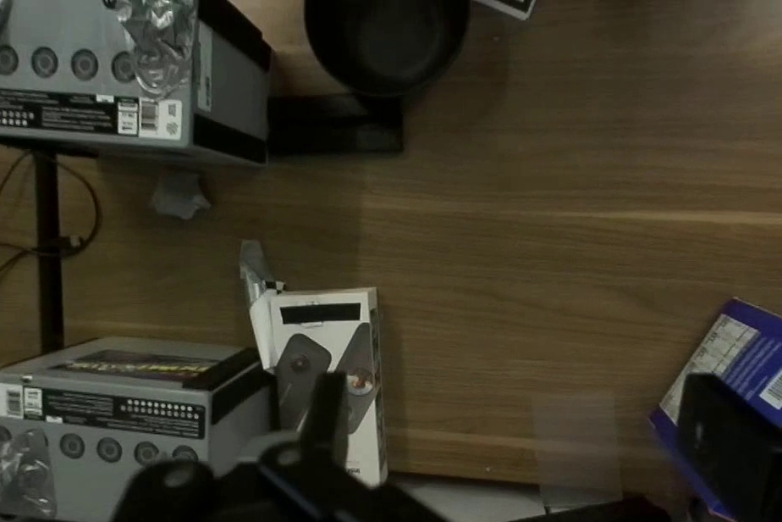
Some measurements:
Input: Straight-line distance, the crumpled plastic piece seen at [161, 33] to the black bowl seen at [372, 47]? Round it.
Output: Roughly 10 inches
